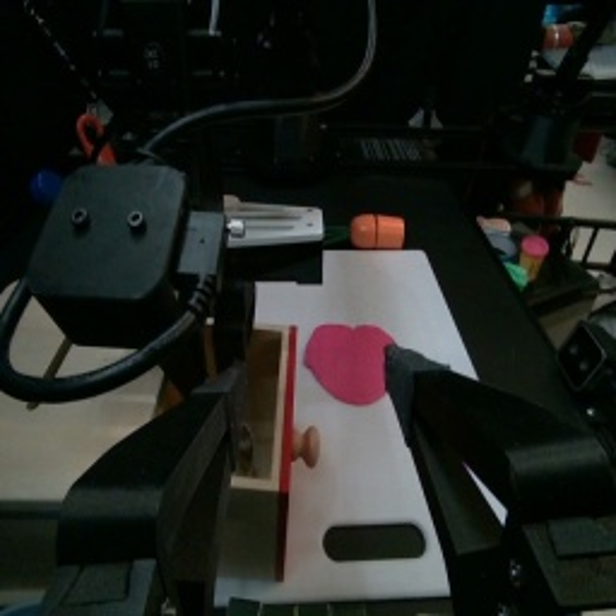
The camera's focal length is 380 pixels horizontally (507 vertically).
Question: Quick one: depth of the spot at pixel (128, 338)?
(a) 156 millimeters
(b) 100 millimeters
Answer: (a)

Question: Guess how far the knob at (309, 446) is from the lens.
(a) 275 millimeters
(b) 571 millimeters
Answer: (a)

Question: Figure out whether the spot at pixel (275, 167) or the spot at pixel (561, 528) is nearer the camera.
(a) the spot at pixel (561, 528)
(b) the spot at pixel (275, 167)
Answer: (a)

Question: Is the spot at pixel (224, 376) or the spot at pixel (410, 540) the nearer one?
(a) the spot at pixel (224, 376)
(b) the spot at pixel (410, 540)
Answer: (a)

